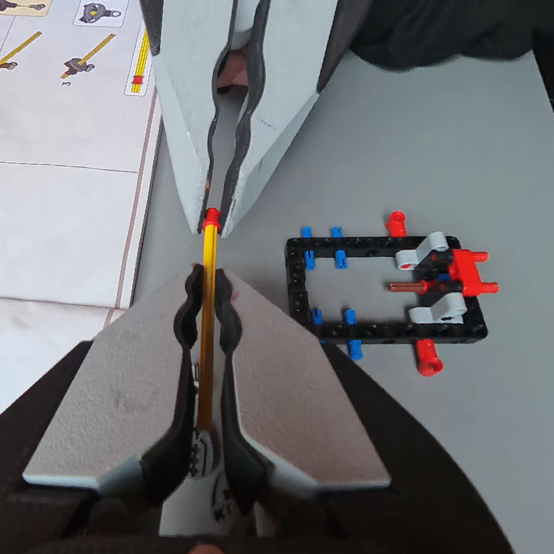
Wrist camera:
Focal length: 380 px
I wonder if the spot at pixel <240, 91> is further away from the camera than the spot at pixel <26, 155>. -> yep
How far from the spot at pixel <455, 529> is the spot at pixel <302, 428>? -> ~2.7 cm
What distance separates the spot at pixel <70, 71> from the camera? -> ~24.1 cm
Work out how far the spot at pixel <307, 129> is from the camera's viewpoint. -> ~25.3 cm
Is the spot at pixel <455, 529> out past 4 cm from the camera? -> yep
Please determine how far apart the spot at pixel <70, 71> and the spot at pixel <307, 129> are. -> ~16.0 cm
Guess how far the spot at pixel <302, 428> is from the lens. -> ~7.3 cm
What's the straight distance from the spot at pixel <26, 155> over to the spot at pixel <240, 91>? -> ~14.3 cm
